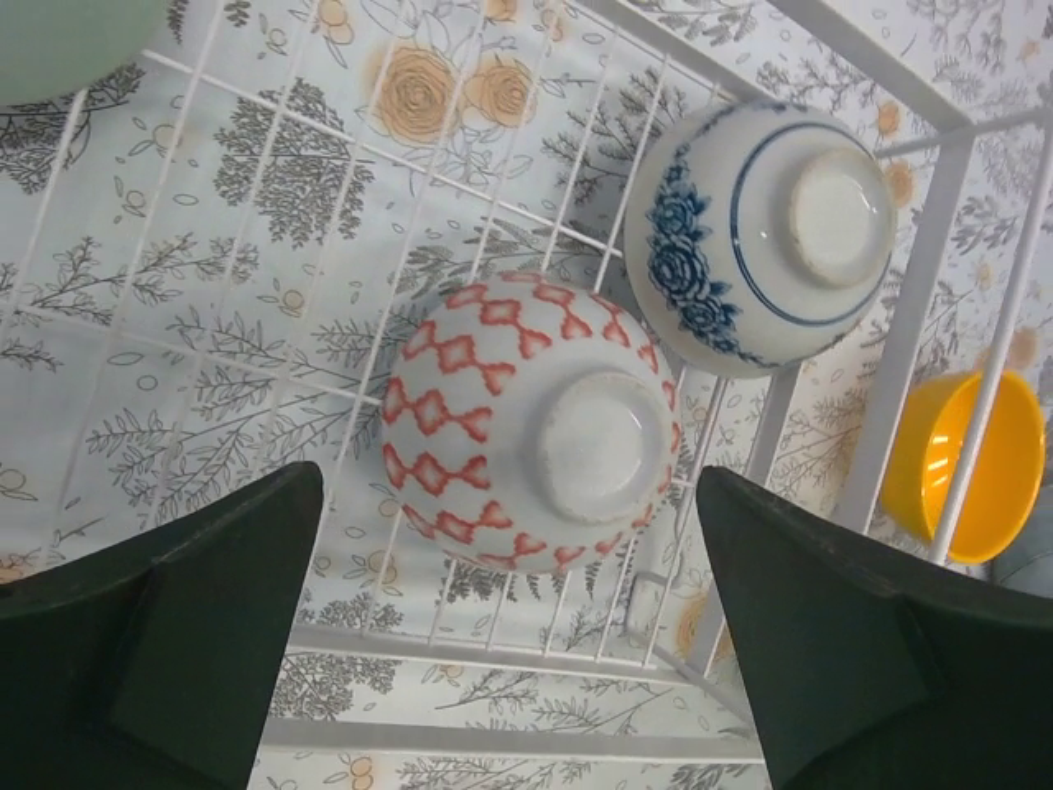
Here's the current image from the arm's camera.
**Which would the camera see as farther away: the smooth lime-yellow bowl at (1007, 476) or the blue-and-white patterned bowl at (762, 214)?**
smooth lime-yellow bowl

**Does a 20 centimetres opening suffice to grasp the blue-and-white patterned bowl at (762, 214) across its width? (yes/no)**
yes

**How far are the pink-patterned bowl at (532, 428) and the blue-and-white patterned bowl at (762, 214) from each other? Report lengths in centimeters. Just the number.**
11.7

